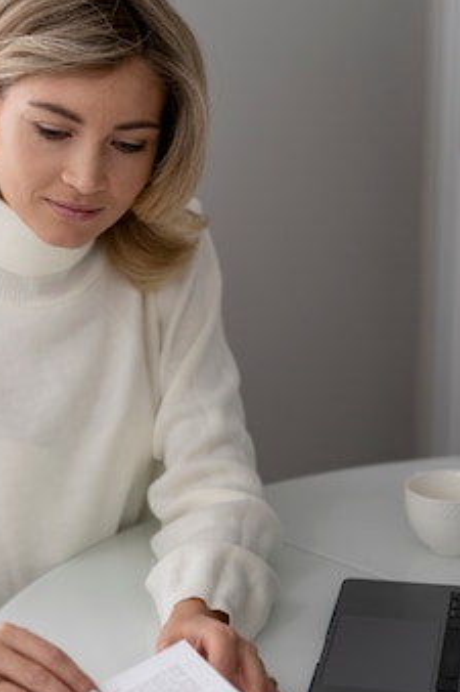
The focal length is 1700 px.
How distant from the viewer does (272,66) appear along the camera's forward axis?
8.25 ft

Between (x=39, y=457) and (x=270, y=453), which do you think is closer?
(x=39, y=457)

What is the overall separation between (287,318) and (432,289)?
30cm

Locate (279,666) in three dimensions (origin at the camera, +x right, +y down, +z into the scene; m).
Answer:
(0.04, 0.28, 1.46)

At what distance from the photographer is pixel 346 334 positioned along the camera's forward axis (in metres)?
2.77

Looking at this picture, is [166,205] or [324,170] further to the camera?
[324,170]

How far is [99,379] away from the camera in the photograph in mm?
1721

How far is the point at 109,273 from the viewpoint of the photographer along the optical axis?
1733mm

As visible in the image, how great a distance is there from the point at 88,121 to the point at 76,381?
0.29 metres

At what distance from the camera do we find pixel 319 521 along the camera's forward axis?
1.81 meters

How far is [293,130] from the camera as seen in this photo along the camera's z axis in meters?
2.58

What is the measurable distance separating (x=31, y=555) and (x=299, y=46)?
111cm

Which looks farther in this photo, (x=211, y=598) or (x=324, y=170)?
(x=324, y=170)

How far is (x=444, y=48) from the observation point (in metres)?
2.71

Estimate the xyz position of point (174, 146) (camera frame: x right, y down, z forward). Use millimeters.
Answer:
(-52, -189, 1616)

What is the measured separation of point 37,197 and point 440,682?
57cm

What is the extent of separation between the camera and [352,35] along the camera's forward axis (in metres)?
2.62

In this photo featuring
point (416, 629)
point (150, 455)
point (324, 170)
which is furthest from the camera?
point (324, 170)

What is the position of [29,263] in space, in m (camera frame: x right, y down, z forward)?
(-0.19, -0.08, 1.63)

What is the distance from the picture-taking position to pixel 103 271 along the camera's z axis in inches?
68.0

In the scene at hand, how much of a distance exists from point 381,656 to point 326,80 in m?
1.34

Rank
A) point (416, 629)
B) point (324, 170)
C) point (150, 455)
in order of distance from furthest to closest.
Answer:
point (324, 170) > point (150, 455) > point (416, 629)

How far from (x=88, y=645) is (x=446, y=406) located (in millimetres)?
1466
